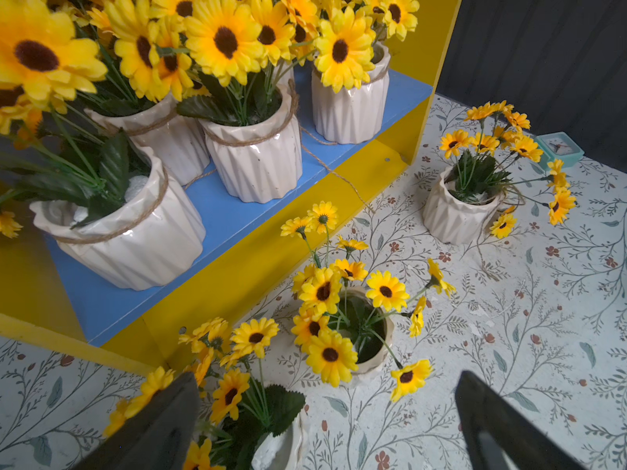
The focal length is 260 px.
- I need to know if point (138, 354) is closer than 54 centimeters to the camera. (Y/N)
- Y.
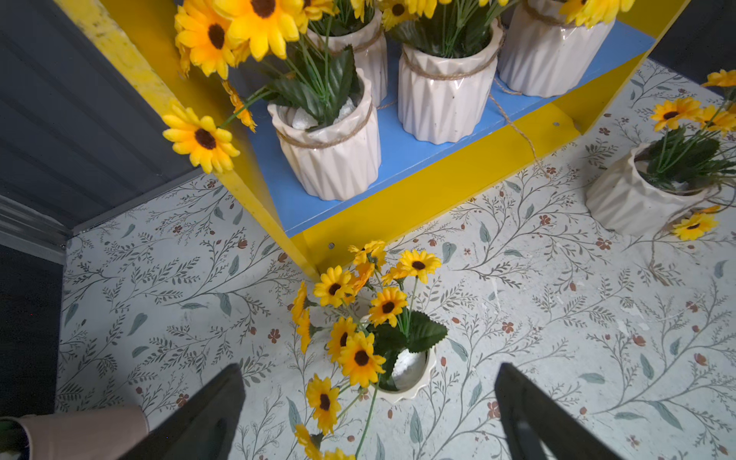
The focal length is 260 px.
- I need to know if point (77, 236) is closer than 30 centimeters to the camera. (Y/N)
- N.
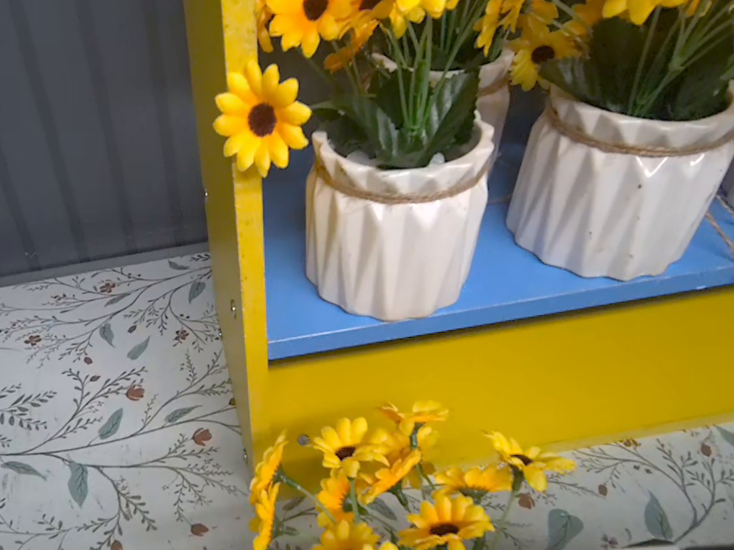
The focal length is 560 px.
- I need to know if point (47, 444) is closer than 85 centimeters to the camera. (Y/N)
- Y.
